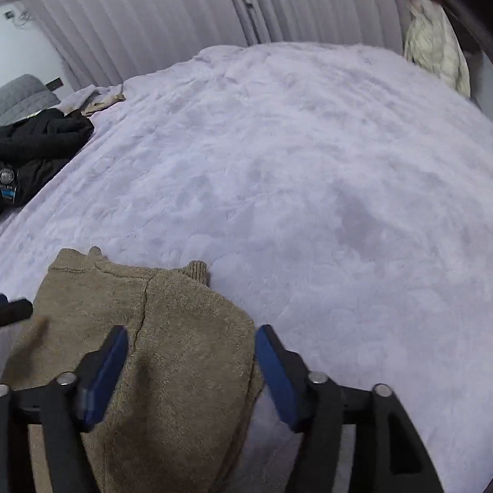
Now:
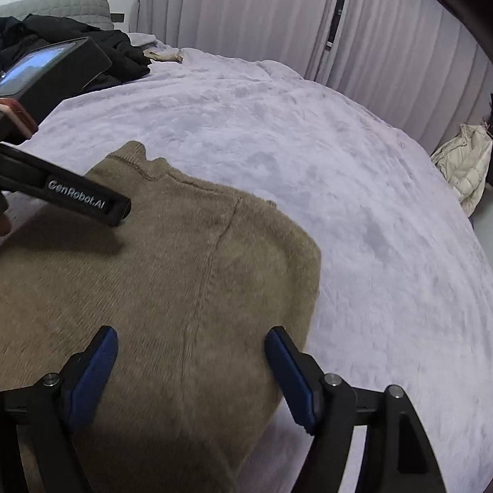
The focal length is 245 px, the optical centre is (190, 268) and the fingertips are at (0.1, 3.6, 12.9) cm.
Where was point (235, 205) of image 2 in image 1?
[144, 290]
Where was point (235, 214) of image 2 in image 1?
[146, 301]
